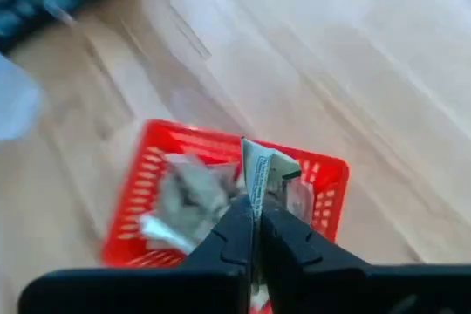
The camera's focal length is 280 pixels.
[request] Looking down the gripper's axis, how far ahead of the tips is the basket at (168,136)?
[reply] Roughly 0.133 metres ahead of the tips.
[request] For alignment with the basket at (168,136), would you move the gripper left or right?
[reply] Hmm, left.
